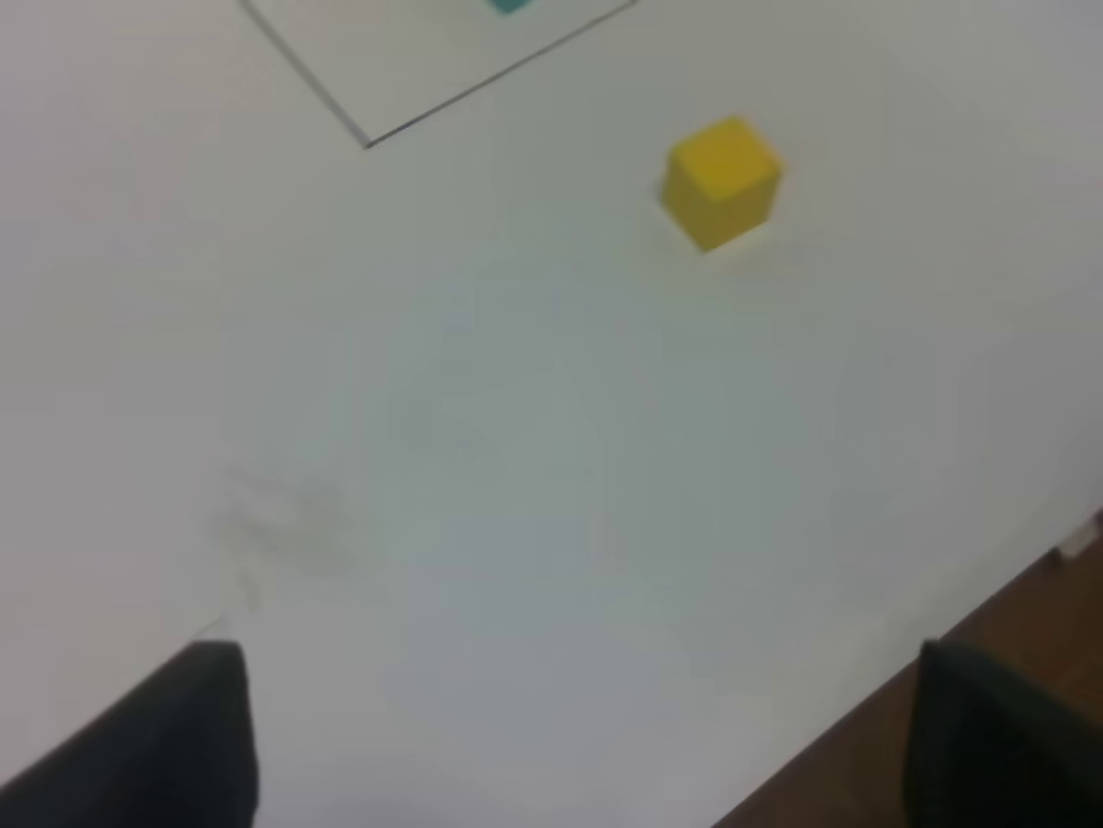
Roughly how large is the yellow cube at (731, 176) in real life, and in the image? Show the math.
Actual size ≈ 5.4 cm
Opposite edges: (671, 211), (772, 153)
Apparent size = √((772 - 671)² + (211 - 153)²) = 116 px
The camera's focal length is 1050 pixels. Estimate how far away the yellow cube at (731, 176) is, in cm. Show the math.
Distance from the camera = focal length × actual size / apparent size = 1050 × 5.4 / 116 = 48.9 cm
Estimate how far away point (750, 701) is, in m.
0.405
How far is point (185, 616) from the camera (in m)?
0.430
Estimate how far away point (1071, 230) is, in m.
0.503
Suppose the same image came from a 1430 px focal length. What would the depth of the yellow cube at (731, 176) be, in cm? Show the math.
Distance from the camera = focal length × actual size / apparent size = 1430 × 5.4 / 116 = 66.6 cm
